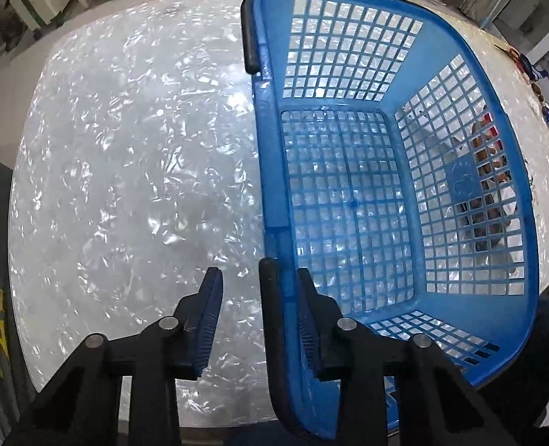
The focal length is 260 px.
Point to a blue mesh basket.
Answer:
[354,204]

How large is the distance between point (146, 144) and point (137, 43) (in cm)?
17.9

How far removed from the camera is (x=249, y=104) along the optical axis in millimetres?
248

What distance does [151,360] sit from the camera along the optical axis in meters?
0.059

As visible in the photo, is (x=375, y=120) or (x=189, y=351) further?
(x=375, y=120)

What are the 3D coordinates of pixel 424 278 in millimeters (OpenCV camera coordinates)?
(153, 58, 225)

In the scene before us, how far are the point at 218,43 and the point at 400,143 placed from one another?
253mm

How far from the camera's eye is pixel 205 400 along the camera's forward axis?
0.662 ft

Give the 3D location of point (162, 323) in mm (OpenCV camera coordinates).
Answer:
(-37, 34, 75)

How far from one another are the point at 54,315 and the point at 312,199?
31.8 cm

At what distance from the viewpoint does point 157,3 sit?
269 millimetres

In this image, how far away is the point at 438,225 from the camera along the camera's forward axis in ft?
0.691

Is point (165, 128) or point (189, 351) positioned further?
point (165, 128)

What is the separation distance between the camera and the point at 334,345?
0.071m

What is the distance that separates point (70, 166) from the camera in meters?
0.223

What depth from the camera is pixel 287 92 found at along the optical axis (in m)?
0.224

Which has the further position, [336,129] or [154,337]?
[336,129]

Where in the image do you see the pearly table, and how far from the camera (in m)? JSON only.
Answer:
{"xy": [133, 166], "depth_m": 0.229}

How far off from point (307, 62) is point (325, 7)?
5.9 cm
